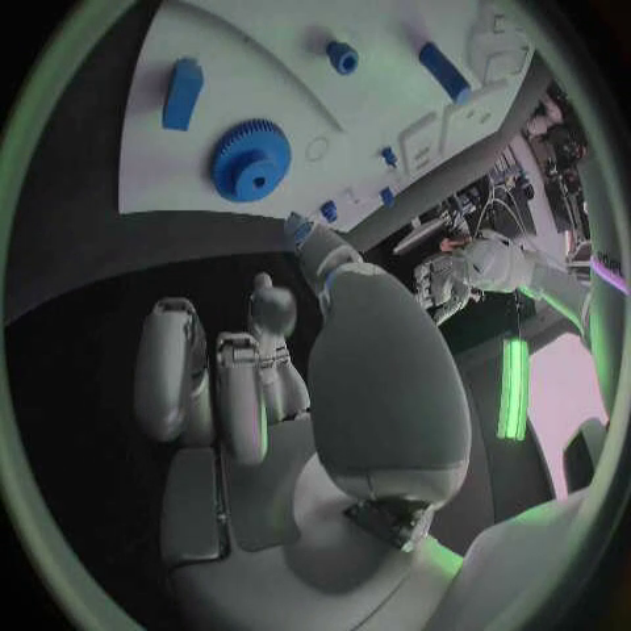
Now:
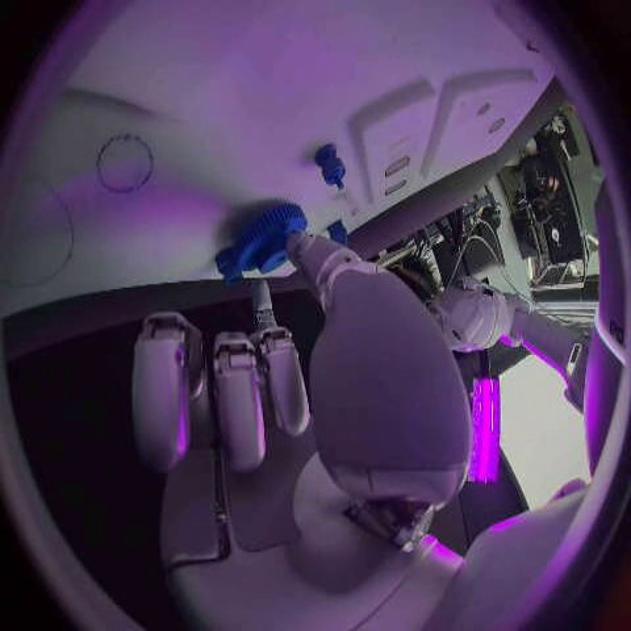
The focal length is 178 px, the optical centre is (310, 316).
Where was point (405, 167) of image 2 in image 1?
[427, 153]
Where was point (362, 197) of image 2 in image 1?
[403, 172]
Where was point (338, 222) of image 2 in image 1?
[387, 188]
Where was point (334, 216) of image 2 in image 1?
[385, 184]
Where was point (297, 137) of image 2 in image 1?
[377, 145]
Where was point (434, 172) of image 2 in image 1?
[449, 152]
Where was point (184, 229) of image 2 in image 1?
[318, 184]
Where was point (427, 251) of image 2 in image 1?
[461, 221]
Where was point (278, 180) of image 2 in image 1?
[364, 164]
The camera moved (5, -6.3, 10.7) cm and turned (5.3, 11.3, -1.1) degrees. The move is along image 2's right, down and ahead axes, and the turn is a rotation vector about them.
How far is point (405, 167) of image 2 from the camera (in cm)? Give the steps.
Same point in image 1: (427, 153)
Lens distortion: too large to triangulate
Estimated depth ≈ 12.1 cm
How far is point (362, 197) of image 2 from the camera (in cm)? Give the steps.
Same point in image 1: (403, 172)
Lens distortion: too large to triangulate
Estimated depth ≈ 16.1 cm
